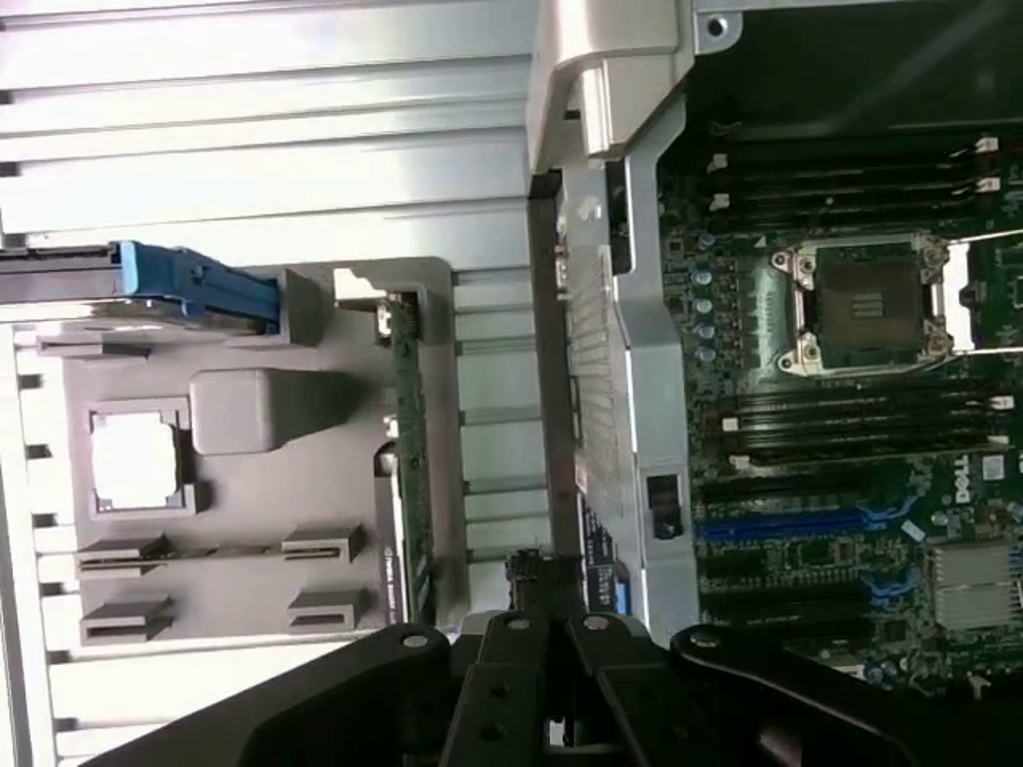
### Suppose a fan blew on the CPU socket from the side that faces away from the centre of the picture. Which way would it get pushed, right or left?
left

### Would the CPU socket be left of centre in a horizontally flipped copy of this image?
yes

